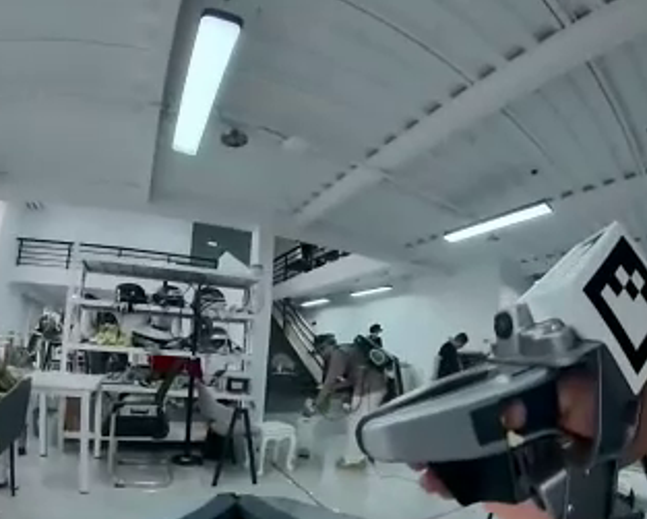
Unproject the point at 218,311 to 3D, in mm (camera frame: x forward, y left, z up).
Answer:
(2883, 1011, -482)

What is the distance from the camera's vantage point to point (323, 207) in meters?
3.786

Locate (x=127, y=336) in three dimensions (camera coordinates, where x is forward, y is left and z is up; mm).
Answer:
(2520, 1862, -675)

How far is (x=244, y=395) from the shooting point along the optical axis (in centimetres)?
288.2

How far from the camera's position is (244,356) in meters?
3.045

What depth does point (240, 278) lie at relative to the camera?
10.463ft

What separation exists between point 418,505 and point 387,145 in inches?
115.83

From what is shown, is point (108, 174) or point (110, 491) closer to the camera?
point (110, 491)

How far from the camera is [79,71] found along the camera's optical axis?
1681mm

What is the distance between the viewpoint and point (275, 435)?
2357 mm

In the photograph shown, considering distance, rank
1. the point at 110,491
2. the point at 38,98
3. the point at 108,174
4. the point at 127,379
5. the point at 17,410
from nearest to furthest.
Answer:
the point at 17,410 < the point at 110,491 < the point at 38,98 < the point at 127,379 < the point at 108,174

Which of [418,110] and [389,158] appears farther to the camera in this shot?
[389,158]

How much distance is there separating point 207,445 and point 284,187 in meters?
2.904

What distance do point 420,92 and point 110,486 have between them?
3.627 m

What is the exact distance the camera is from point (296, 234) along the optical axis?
170.09 inches

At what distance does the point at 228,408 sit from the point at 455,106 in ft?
9.065

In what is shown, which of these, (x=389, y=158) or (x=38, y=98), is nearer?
(x=38, y=98)

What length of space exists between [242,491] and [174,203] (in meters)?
3.179

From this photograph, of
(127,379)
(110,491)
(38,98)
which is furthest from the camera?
(127,379)

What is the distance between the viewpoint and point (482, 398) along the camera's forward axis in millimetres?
142

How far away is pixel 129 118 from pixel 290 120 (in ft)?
4.323

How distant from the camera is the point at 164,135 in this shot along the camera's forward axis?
8.384 feet

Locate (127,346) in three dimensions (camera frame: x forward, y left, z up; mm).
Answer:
(2420, 1804, -753)
